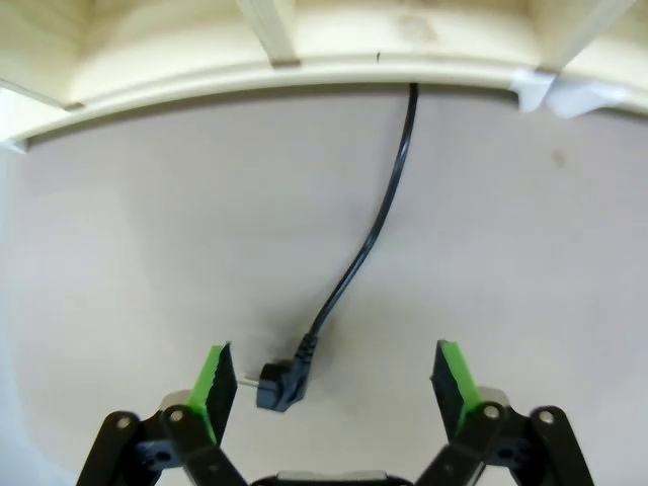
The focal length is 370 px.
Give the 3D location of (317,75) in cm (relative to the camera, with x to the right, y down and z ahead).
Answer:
(-0.5, -12.2, 23.6)

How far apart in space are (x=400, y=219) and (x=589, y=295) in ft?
0.60

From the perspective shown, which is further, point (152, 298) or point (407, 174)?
point (152, 298)

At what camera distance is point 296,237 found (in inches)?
11.33

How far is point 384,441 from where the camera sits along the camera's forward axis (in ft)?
0.92

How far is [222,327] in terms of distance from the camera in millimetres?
296

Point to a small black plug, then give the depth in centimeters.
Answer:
(280, 384), 26.2 centimeters

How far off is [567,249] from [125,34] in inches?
16.15

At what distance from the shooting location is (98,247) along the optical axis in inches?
12.27

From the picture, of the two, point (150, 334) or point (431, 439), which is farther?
point (150, 334)

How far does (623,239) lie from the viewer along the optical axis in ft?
0.83

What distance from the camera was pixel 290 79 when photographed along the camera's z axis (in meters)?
0.24

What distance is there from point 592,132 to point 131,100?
39.8 centimetres

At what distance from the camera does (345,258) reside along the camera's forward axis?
283mm

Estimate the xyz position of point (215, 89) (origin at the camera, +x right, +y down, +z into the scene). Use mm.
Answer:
(-81, -121, 248)

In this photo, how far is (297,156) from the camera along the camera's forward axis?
0.941 feet

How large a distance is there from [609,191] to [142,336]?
444 mm

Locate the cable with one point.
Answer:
(380, 218)
